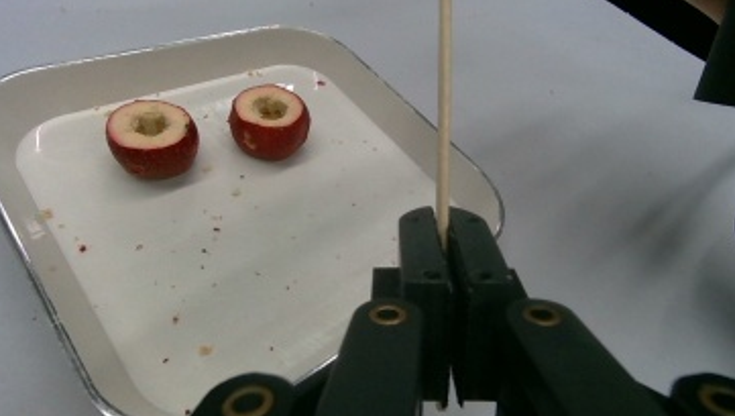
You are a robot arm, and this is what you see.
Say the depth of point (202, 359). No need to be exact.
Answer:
13 cm
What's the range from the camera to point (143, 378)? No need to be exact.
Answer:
12 cm
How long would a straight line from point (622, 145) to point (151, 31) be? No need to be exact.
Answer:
27 cm
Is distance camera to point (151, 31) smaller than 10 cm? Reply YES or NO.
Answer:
NO
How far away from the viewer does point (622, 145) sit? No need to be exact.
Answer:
26 cm
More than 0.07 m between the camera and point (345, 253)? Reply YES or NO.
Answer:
YES
